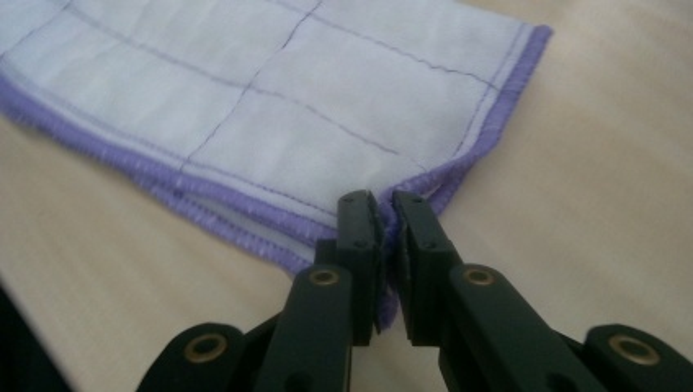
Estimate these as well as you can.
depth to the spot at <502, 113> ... 15.0 cm
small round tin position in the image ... not in this picture
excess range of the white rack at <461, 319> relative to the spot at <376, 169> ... no white rack in this image
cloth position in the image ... <268, 98>
